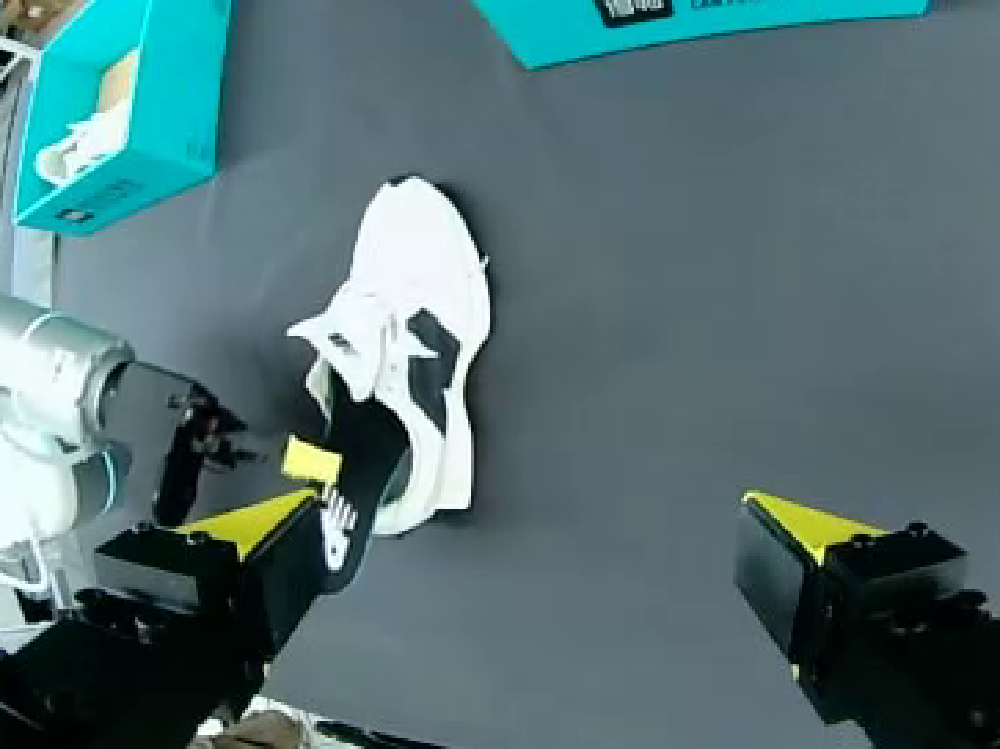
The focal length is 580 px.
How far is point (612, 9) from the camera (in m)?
0.401
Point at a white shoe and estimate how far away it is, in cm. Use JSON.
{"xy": [400, 331], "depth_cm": 41.8}
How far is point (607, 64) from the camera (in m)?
0.467
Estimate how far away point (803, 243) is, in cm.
40.8
